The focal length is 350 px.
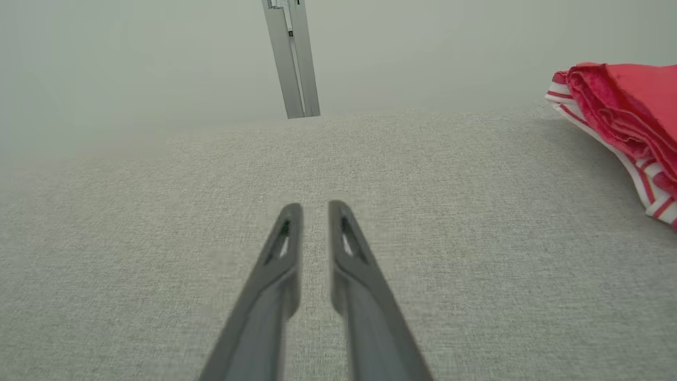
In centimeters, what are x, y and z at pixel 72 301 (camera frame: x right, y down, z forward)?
(-18.6, 7.8, 22.6)

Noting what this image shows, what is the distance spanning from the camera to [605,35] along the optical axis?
0.651 m

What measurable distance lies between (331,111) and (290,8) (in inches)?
8.65

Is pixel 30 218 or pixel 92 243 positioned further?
pixel 30 218

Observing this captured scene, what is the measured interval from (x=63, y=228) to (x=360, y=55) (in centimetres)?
57.8

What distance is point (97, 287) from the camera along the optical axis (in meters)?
0.234

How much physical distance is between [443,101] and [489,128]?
0.394 m

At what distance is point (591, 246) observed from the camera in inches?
9.00

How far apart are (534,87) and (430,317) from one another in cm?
66.6

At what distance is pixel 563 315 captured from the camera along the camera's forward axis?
195 mm

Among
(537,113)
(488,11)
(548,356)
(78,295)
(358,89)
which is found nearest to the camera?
(548,356)

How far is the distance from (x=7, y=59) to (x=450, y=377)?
1.064 m

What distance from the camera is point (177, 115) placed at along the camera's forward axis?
78.2cm

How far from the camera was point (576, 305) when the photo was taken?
19.8cm

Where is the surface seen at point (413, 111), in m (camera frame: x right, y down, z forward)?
(0.090, -0.095, 0.431)

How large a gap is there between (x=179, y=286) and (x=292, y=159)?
16.3cm

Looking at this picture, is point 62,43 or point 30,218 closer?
point 30,218

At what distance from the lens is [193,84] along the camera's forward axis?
0.739m

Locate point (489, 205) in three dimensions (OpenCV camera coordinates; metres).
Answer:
(0.109, 0.011, 0.265)

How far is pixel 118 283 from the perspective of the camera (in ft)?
0.771

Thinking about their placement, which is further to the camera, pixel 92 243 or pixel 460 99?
pixel 460 99

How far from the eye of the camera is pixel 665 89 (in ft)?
0.888

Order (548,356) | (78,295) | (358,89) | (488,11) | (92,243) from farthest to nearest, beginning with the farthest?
(358,89) → (488,11) → (92,243) → (78,295) → (548,356)
